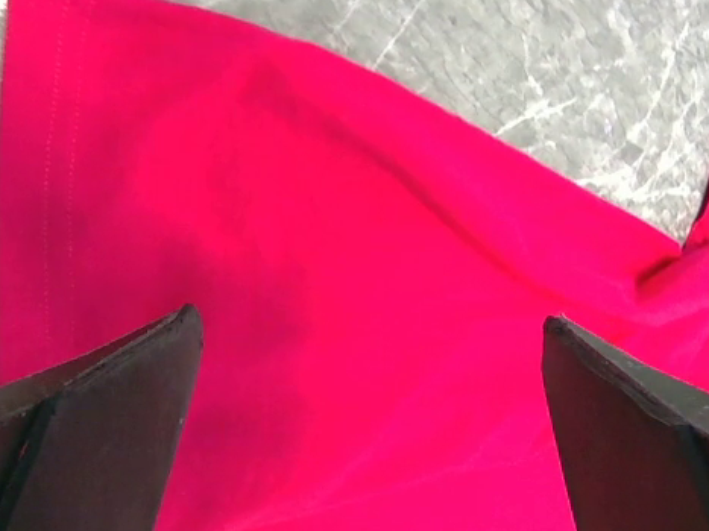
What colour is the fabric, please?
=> Bright pinkish red
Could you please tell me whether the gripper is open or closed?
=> Open
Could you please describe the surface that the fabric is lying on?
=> It is lying on a grey, marble-like surface with white veins.
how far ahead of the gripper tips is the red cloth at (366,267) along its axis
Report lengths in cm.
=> Approximately 8.3 cm.
